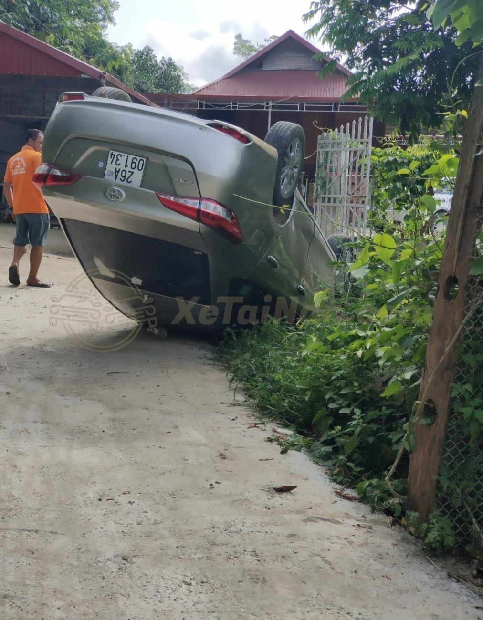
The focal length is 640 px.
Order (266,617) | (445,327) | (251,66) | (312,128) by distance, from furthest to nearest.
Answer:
(251,66)
(312,128)
(445,327)
(266,617)

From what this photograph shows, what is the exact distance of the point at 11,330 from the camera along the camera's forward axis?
18.9ft

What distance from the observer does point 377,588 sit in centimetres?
242

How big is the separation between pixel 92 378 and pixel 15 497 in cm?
187

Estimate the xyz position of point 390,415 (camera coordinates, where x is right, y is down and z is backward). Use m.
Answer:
(0.87, 0.61, -3.74)

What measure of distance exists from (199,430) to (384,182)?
441cm

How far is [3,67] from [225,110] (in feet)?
28.4

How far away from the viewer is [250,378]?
480cm

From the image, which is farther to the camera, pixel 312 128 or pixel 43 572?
pixel 312 128

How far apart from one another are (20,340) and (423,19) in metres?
7.10

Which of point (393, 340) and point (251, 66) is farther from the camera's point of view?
point (251, 66)

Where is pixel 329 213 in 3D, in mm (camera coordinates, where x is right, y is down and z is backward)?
(1411, -1550, -10367)

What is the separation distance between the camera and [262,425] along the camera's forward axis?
4.09 metres

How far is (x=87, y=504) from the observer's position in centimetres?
282

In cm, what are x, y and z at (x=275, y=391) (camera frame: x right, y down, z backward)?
(24, 57, -450)

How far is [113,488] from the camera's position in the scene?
300 centimetres

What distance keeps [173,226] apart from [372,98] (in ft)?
19.0

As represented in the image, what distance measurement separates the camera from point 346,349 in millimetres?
4125

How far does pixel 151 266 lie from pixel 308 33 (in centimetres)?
626

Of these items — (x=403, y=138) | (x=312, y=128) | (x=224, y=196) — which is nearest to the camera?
(x=224, y=196)

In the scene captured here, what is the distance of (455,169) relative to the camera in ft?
9.87

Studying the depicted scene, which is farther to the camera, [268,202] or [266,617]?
[268,202]

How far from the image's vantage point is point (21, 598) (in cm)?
214
